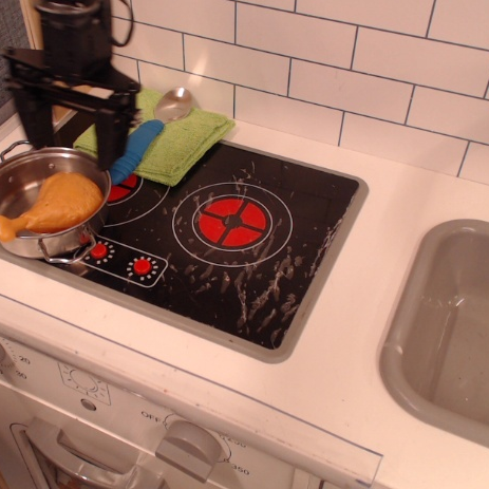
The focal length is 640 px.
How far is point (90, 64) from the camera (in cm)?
42.0
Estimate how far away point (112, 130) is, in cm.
42.4
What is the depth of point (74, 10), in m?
0.385
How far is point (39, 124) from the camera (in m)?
0.459
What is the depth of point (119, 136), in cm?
45.4
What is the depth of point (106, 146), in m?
0.434
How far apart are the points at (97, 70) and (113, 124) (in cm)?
3.9
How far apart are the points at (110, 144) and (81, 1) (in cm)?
9.2
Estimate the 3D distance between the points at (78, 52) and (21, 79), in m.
0.058
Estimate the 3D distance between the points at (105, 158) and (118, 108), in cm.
4.0
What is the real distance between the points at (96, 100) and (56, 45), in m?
0.044
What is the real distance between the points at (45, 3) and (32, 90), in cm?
6.8
